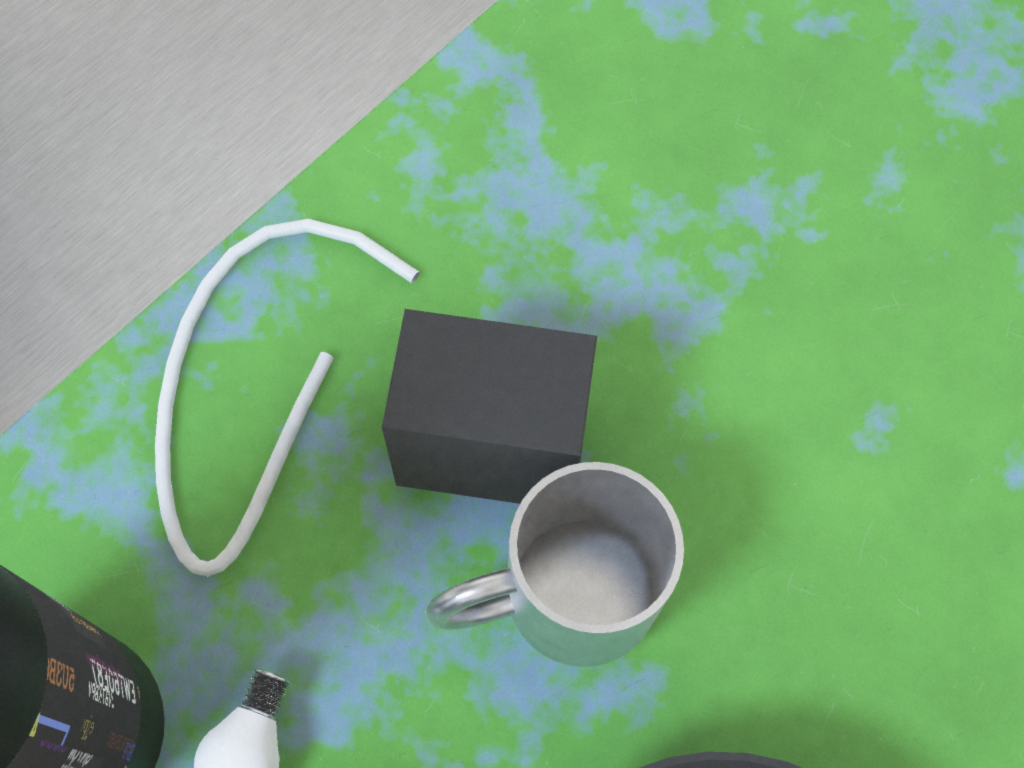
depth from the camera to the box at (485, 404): 51.6 cm
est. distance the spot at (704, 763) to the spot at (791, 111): 33.9 cm
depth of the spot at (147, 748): 52.6 cm
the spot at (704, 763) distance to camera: 50.0 cm
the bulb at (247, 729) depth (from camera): 52.2 cm
